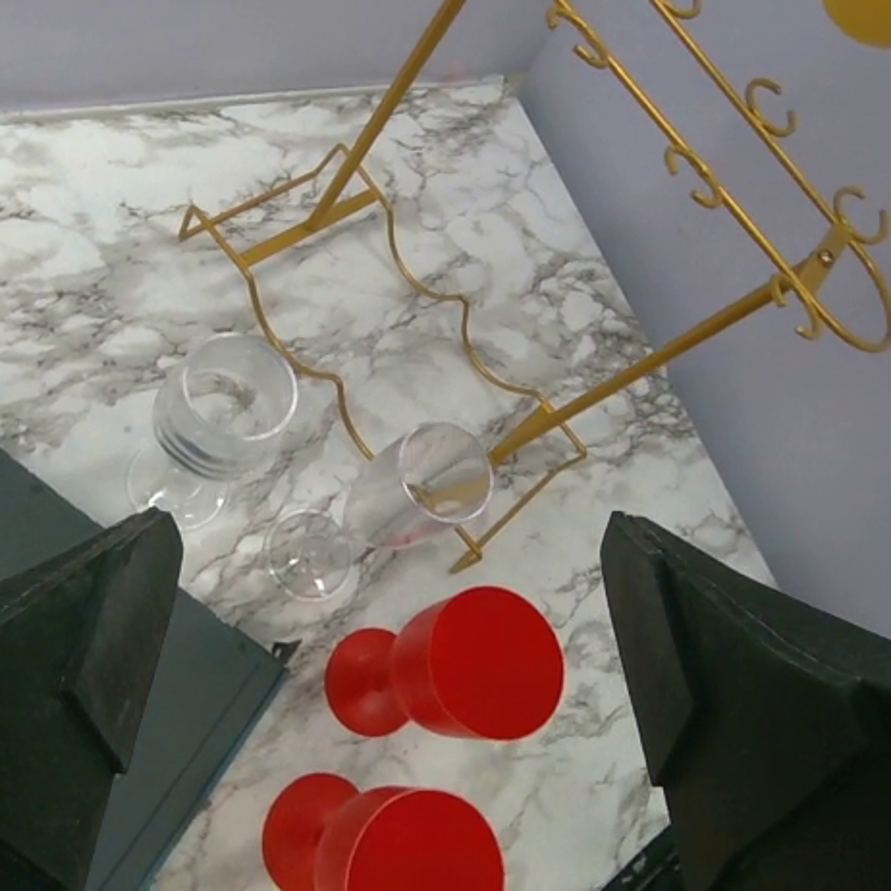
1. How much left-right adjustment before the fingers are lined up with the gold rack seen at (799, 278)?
Right by 187 mm.
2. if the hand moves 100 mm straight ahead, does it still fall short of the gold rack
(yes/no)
Yes.
